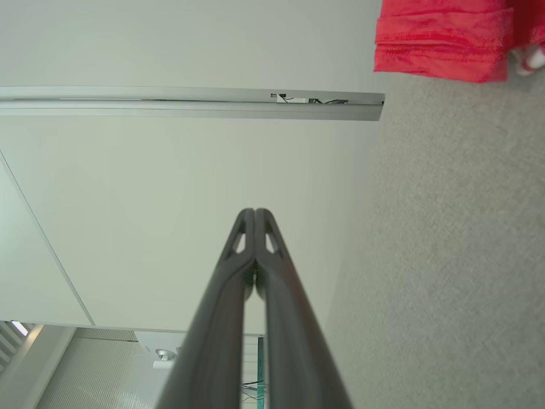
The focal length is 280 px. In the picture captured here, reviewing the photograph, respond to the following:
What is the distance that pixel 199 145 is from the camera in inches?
28.06

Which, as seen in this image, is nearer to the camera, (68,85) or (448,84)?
(448,84)

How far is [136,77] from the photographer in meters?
0.614

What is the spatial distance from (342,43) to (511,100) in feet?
1.662

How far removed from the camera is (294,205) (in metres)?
0.827

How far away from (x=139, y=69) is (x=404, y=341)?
2.288ft

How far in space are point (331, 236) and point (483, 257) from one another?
0.727 meters

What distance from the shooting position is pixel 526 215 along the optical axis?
6.01 inches

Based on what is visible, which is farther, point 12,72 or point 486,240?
point 12,72

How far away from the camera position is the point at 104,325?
1.222 meters

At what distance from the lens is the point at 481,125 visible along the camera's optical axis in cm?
18.5

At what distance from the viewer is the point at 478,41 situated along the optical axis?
0.139m

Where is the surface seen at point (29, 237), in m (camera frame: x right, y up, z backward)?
(-0.837, -0.113, -0.892)

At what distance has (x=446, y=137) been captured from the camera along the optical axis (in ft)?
0.721

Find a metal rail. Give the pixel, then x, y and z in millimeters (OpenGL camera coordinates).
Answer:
[141,102], at (-317, 247, -650)

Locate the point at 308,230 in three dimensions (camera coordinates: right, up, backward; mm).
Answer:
(112, -82, -886)

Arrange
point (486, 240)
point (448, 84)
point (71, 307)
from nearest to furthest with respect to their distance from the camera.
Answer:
1. point (486, 240)
2. point (448, 84)
3. point (71, 307)

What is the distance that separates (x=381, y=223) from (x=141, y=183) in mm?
678
